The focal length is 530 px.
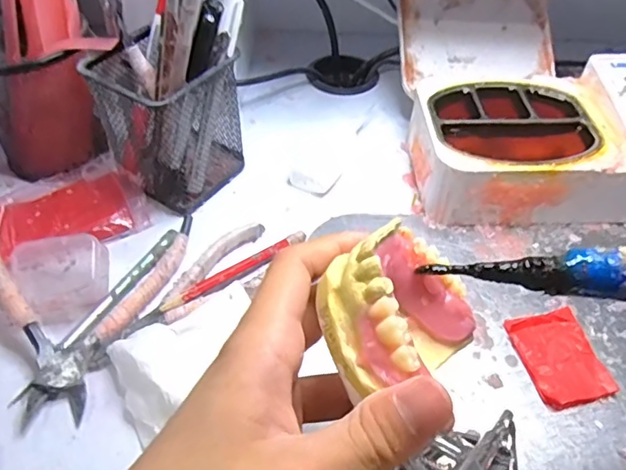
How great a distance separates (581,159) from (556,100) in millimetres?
75

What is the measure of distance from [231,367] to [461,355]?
173 mm

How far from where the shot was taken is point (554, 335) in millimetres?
306

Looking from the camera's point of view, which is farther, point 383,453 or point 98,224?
point 98,224

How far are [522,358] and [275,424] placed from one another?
7.29 inches

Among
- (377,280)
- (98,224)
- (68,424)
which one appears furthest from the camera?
(98,224)

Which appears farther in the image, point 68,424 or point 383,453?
point 68,424

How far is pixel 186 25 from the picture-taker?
286mm

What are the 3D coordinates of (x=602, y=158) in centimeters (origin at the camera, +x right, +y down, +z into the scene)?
(18.7, -4.9, 34.7)

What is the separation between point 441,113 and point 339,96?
5.18 inches

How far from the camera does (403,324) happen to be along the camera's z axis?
0.573 ft

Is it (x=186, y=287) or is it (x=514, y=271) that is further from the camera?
(x=186, y=287)

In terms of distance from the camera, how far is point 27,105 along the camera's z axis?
0.382 metres

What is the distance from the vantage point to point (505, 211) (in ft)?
1.189

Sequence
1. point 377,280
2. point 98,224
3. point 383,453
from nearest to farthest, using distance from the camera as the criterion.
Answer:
point 383,453, point 377,280, point 98,224

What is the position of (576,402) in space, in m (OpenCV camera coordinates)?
(0.137, 0.088, 0.281)

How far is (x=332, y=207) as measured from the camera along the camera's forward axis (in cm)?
38.6

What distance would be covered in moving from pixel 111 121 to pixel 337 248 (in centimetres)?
22.9

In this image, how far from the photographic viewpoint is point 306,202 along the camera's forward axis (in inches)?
15.33

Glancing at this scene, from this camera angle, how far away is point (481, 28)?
0.454 metres

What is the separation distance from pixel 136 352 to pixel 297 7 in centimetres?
40.7

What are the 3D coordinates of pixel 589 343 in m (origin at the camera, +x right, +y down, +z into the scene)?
(0.156, 0.061, 0.303)

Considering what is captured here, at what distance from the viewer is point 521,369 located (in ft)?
0.976
